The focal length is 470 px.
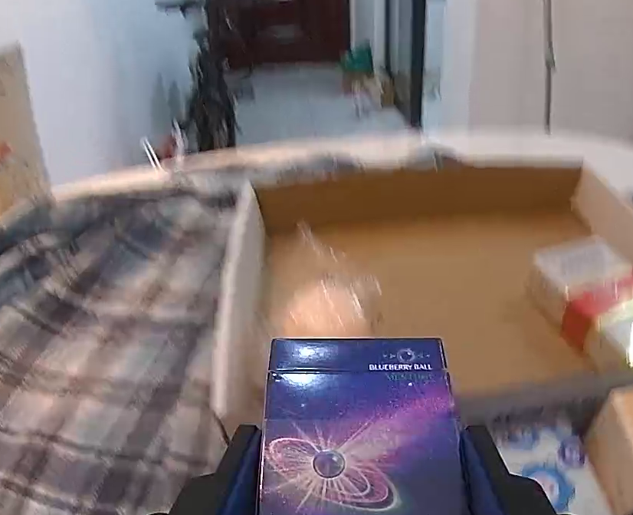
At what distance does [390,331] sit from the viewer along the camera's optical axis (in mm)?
236

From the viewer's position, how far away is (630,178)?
1.298ft

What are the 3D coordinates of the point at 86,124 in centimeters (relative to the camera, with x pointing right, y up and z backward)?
(-75.7, 45.0, -138.2)

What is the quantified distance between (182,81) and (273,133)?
77.0cm

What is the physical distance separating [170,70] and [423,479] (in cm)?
277.4

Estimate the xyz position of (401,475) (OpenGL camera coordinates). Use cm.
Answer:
(1.9, -4.9, -9.7)

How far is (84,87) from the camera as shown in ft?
4.465

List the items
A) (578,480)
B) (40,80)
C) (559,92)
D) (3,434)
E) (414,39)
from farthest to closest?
1. (414,39)
2. (559,92)
3. (40,80)
4. (3,434)
5. (578,480)

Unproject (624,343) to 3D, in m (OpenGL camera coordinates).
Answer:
(0.141, -0.036, -0.180)

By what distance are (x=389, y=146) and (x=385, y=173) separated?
0.159 metres

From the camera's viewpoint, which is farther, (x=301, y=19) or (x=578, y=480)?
(x=301, y=19)

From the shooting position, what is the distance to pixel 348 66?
306.2 cm

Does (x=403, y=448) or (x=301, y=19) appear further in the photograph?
(x=301, y=19)

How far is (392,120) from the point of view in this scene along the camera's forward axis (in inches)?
104.60

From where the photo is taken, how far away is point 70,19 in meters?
1.212

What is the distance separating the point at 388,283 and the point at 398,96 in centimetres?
270.2

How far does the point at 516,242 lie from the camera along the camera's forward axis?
0.942 ft

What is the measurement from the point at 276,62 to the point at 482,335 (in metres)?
3.976

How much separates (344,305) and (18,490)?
6.99 inches

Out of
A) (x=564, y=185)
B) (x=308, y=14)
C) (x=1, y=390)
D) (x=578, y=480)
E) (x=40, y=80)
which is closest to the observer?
(x=578, y=480)

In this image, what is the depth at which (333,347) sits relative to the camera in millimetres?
128

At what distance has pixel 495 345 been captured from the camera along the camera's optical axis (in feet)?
0.722

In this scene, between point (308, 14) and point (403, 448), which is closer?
point (403, 448)
